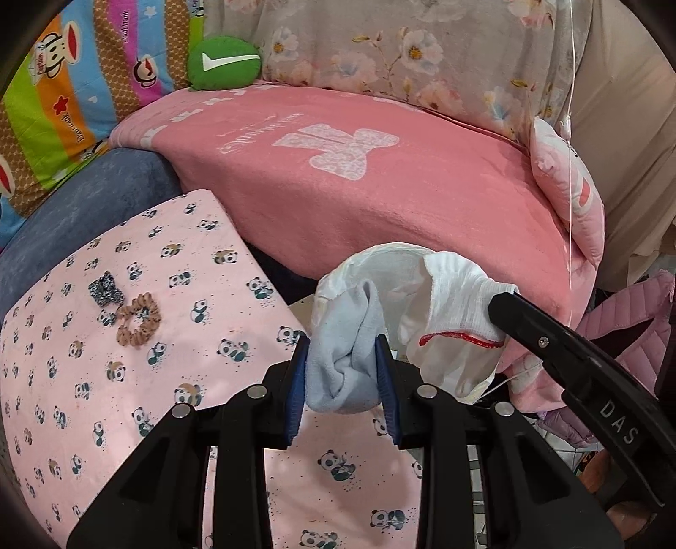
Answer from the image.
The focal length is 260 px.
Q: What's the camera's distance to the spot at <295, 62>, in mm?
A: 803
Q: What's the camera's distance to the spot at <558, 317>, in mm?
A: 342
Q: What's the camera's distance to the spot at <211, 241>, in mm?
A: 356
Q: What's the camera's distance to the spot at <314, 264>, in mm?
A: 521
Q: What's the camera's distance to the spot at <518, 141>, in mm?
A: 699
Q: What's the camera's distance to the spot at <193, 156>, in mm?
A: 487
